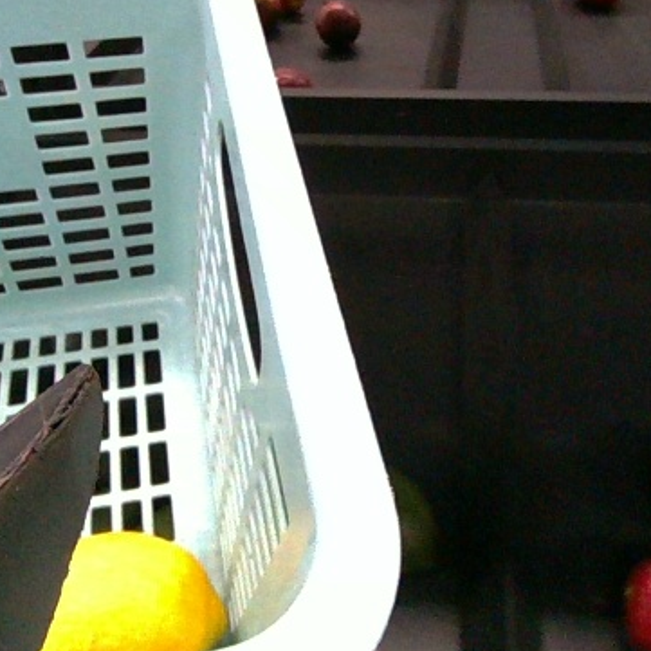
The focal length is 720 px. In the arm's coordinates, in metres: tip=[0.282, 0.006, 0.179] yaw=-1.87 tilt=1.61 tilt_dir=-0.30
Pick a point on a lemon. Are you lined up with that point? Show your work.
Lemon: at (179, 619)
Spot straight below the gripper: (391, 623)
Offset right in the image ~ -0.064 m
Offset up in the image ~ 0.069 m
Image right, in the arm's axes = (cos(yaw), sin(yaw)) = (cos(-1.87), sin(-1.87)) = (-0.295, -0.956)
Image up, in the arm's axes = (-sin(yaw), cos(yaw)) = (0.956, -0.295)
Move = offset right * image right + offset up * image up = -0.064 * (-0.295, -0.956) + 0.069 * (0.956, -0.295) = (0.085, 0.041) m
Goal = tip + move = (0.282, 0.006) + (0.085, 0.041) = (0.367, 0.047) m
Distance to move = sqrt(0.085**2 + 0.041**2) = 0.094 m
Lined up (within 0.02 m)? 0.094 >= 0.02, so no
